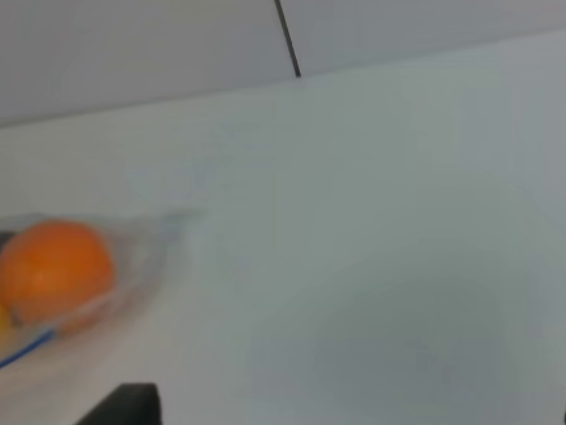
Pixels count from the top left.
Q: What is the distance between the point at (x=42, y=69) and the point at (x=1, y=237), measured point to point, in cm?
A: approximately 19.0 centimetres
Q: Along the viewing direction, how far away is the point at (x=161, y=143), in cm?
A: approximately 69.5 centimetres
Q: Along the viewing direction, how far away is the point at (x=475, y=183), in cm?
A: approximately 56.9 centimetres
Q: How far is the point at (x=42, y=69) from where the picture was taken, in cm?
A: approximately 71.5 centimetres
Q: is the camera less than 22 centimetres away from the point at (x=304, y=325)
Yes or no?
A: no
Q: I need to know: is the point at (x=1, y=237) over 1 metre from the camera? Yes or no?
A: no
